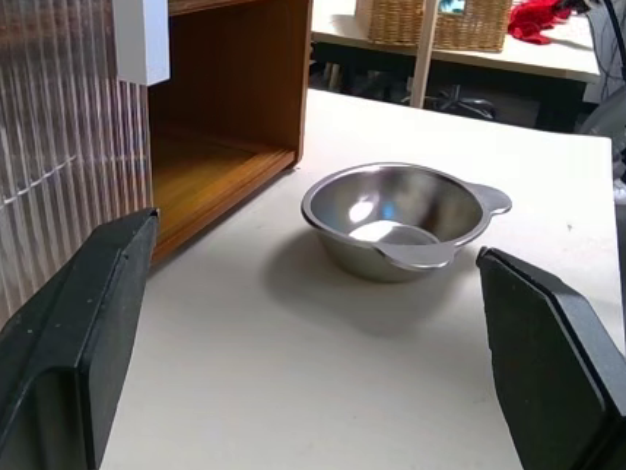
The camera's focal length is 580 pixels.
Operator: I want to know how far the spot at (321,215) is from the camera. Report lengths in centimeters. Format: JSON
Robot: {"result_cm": 39.2}
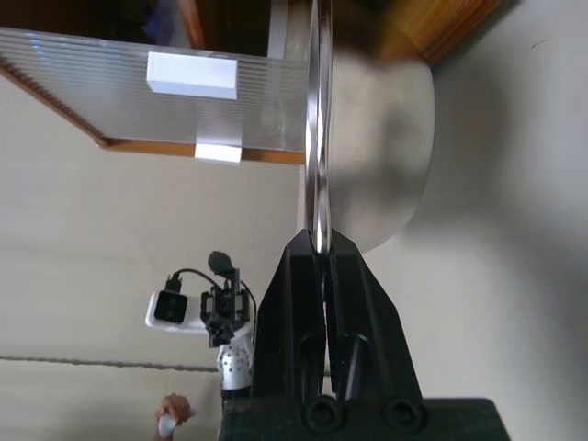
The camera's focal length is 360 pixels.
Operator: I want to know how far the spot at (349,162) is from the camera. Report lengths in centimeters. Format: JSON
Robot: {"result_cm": 12.6}
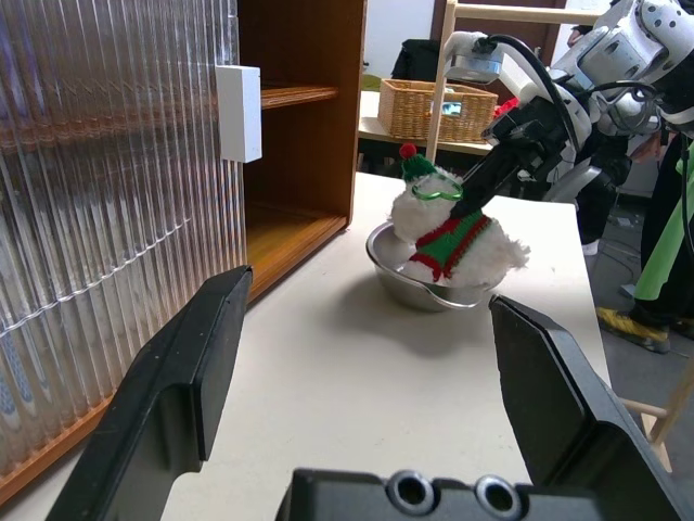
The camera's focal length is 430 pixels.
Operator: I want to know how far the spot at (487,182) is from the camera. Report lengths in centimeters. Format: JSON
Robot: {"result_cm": 33.4}
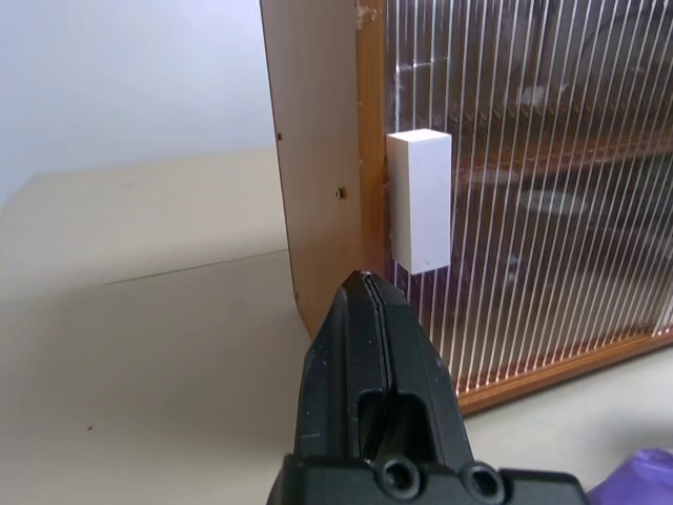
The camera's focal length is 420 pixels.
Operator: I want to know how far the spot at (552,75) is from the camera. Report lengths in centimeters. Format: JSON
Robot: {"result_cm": 15.4}
